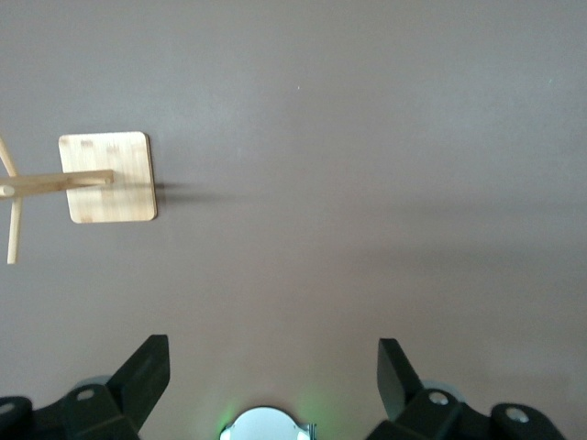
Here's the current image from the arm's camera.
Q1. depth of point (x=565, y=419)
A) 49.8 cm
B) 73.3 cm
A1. B) 73.3 cm

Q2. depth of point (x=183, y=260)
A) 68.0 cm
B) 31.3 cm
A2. A) 68.0 cm

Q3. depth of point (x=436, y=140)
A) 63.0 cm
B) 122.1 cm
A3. A) 63.0 cm

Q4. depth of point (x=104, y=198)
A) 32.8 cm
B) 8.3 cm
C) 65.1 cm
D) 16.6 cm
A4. C) 65.1 cm

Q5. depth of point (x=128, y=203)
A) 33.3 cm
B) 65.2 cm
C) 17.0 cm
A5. B) 65.2 cm

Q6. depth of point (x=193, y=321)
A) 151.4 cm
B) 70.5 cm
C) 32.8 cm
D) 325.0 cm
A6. B) 70.5 cm

